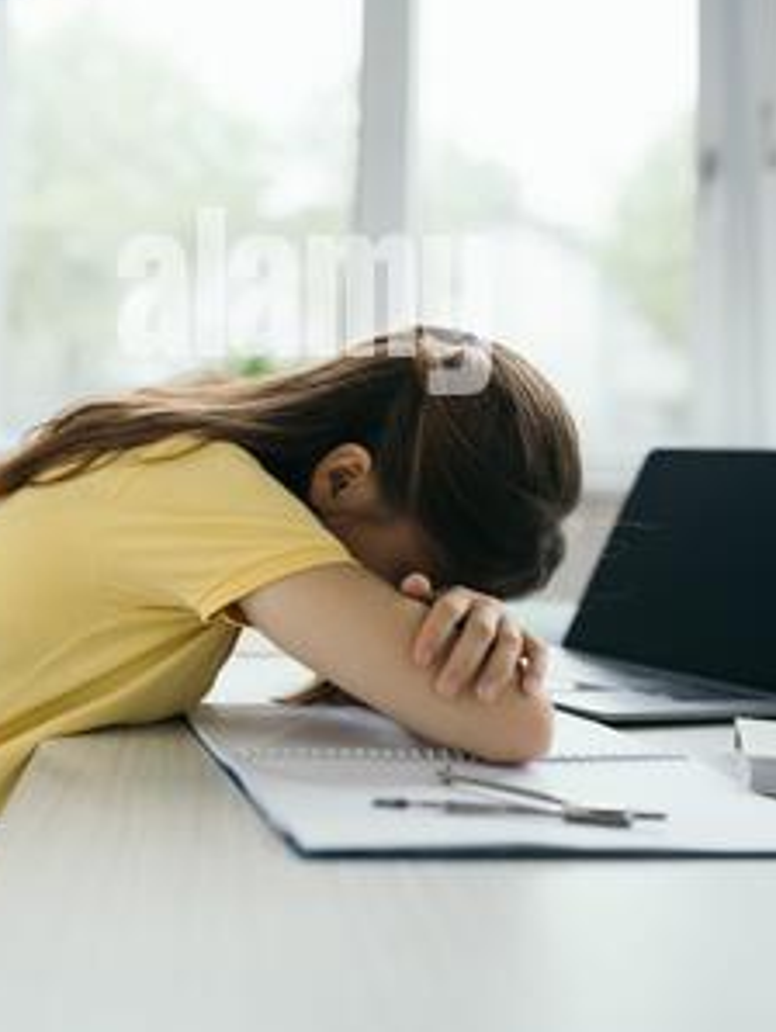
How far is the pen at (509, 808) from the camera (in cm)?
66.1
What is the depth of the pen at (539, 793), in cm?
71.0
